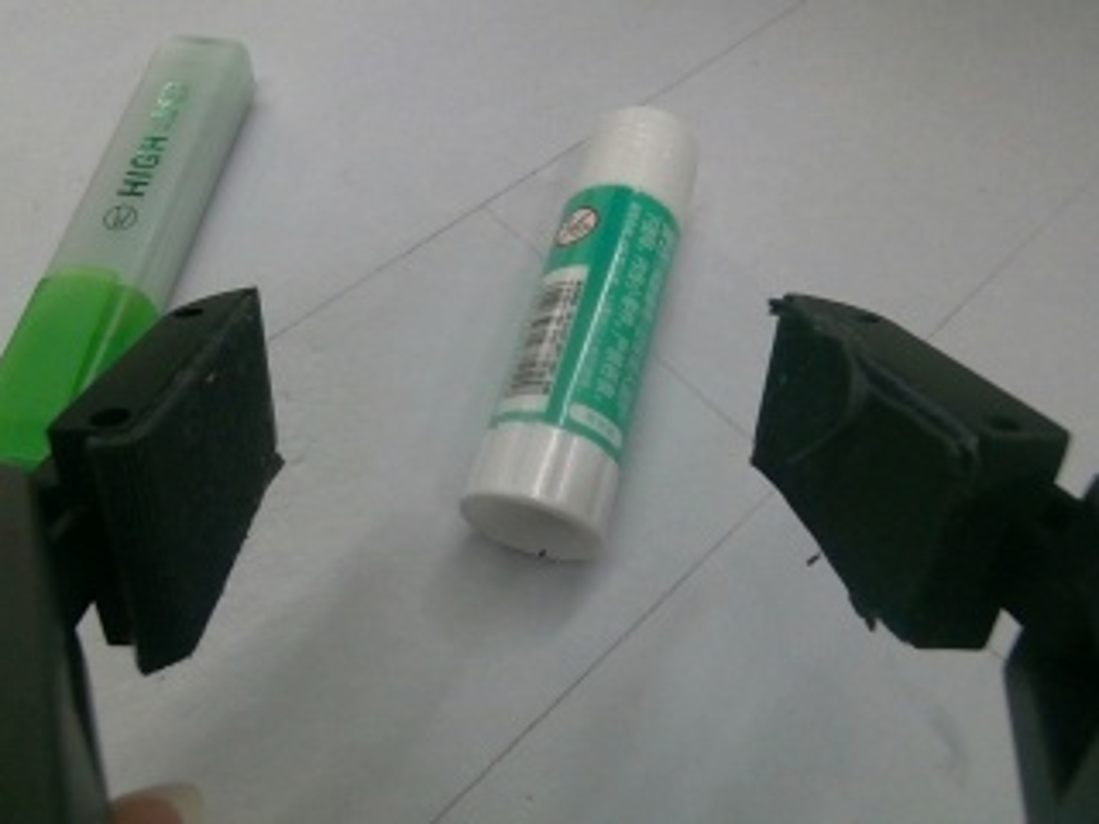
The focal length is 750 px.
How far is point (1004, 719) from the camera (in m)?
0.124
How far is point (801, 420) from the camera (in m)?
0.098
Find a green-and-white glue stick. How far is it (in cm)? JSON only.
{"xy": [588, 338], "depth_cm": 13.1}
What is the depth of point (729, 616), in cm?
13.2
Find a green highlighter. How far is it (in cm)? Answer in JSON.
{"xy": [125, 221], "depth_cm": 15.6}
